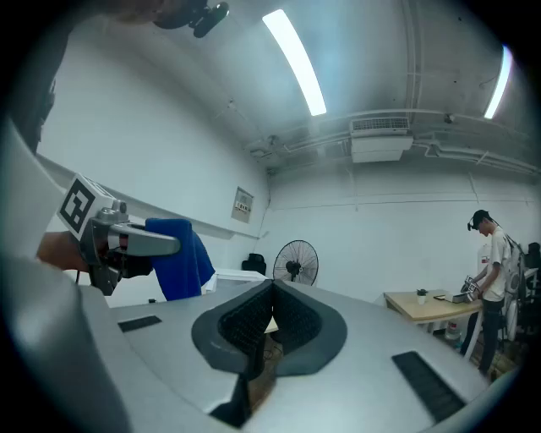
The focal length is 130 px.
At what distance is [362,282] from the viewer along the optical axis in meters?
1.615

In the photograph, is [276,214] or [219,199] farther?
[276,214]

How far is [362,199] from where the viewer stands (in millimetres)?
1960

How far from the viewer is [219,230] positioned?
194.3cm

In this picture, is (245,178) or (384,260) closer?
(384,260)

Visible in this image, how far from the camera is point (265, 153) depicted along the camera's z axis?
2430mm

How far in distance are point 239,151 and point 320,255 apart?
2.358 m

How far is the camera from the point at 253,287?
9.8 centimetres

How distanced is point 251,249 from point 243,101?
2556mm

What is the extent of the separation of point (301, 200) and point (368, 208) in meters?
1.269

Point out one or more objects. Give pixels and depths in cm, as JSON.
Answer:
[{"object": "blue cloth", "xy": [183, 258], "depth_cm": 16.5}]

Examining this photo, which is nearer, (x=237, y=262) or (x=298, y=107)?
(x=298, y=107)

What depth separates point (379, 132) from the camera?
133.2 centimetres

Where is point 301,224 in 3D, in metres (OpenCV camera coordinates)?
(0.544, 0.133, 2.393)

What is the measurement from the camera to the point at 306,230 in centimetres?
231.1

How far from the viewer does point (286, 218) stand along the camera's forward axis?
2579 mm

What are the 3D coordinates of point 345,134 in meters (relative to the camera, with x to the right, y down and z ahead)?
(1.236, -1.413, 1.778)

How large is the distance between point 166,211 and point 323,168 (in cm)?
280.1
